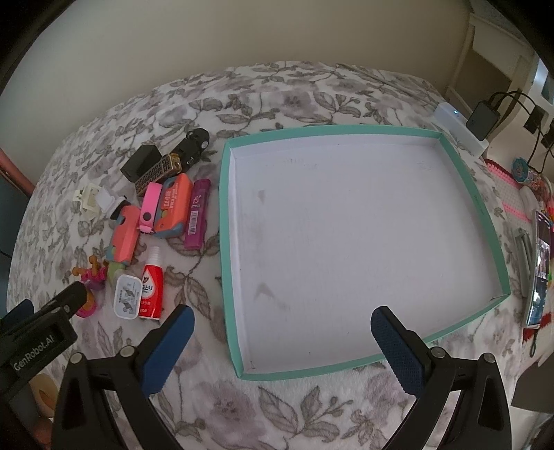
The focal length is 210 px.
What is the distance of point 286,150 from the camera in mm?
230

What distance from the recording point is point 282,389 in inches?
5.82

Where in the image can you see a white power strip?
[460, 128]

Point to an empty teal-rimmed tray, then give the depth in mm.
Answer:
[225, 214], 179 mm

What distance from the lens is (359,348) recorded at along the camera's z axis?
15.4 cm

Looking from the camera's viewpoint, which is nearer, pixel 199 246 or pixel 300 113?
pixel 199 246

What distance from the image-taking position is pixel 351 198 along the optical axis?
203 millimetres

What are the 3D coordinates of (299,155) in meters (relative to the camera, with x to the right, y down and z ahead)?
(0.021, -0.101, 0.227)

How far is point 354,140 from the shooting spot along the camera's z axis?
0.224 meters

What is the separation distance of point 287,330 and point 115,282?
7.50 inches

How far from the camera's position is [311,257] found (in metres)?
0.185

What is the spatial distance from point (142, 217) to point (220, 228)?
0.082 meters

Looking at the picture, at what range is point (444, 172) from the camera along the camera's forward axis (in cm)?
21.0

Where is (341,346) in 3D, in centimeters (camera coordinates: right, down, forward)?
(5.0, 8.4, 15.6)

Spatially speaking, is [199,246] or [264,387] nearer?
[264,387]

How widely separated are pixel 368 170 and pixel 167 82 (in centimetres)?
54.5

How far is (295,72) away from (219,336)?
44.7 centimetres

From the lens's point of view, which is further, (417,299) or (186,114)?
(186,114)

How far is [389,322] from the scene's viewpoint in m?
0.084

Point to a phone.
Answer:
(538, 273)
